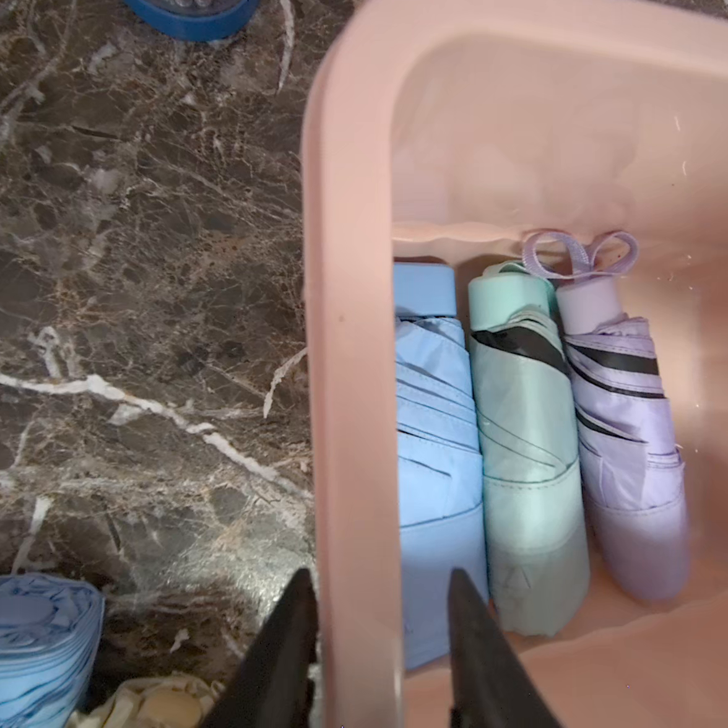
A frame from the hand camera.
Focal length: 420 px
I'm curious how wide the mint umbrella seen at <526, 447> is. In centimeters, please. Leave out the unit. 4.6
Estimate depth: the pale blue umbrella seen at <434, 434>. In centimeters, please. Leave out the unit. 17.6
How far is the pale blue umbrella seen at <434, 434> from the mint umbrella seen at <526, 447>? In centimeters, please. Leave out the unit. 4.3
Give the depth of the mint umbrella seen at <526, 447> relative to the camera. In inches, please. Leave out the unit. 7.2
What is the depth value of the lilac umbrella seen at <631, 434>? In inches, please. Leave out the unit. 7.7
